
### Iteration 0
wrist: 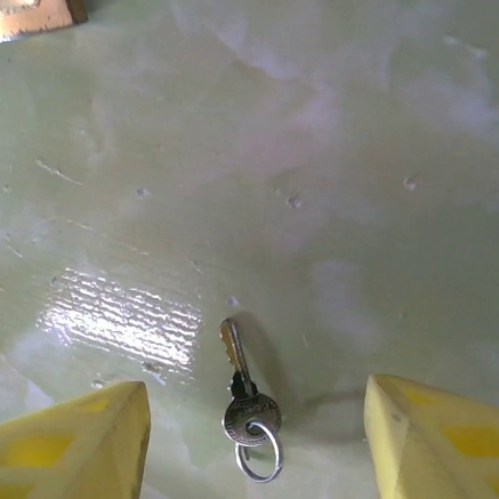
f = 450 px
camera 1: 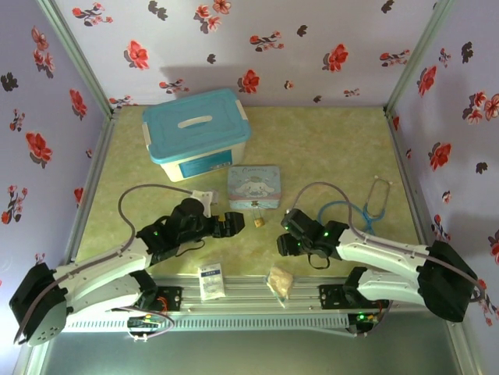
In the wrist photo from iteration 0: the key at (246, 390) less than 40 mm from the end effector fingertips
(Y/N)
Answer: Y

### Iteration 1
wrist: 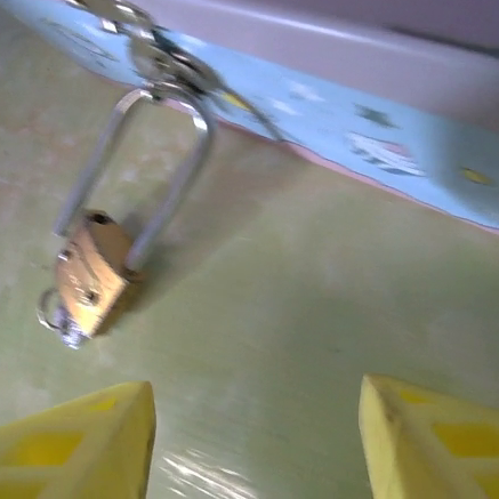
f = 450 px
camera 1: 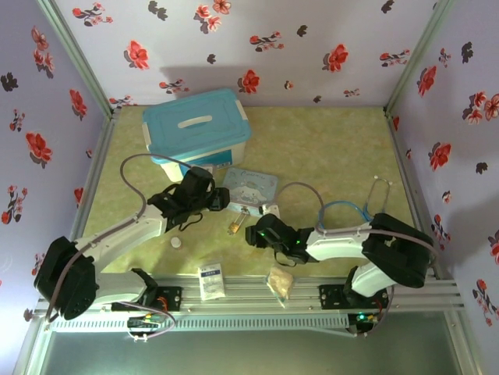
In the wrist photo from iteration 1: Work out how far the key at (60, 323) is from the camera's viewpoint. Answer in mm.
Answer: 149 mm
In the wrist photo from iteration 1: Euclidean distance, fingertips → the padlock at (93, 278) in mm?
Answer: 65 mm
